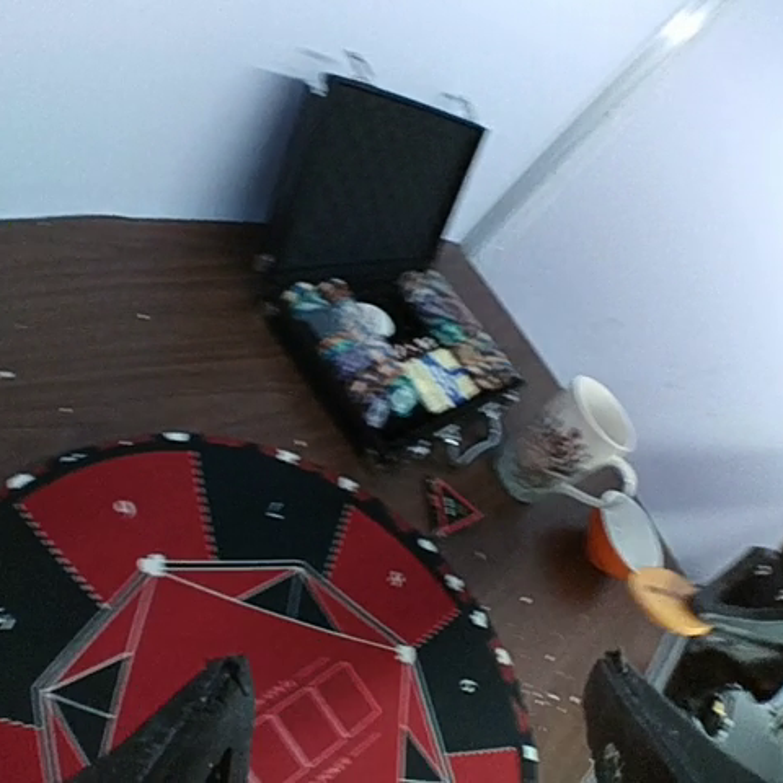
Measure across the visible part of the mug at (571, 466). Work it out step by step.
Physical span ~ 13.5 cm
Edge pixels: (539, 498), (626, 414)
Apparent span = sqrt((626 - 539)**2 + (498 - 414)**2) = 121 px
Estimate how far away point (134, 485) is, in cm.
34.5
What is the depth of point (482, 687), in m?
0.42
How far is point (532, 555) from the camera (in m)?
0.57
